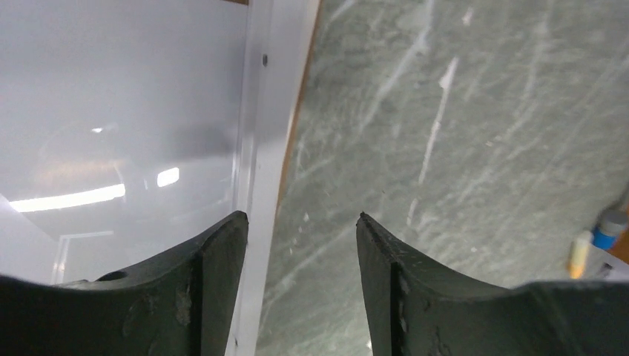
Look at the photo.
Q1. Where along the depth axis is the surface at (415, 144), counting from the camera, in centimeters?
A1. ~24 cm.

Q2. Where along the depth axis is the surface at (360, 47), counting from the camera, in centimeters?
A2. ~18 cm.

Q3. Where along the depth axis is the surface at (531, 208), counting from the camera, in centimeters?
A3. ~38 cm.

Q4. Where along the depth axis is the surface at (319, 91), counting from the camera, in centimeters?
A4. ~18 cm.

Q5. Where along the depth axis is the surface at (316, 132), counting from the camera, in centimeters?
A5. ~19 cm.

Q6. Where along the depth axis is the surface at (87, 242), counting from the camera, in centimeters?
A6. ~17 cm.

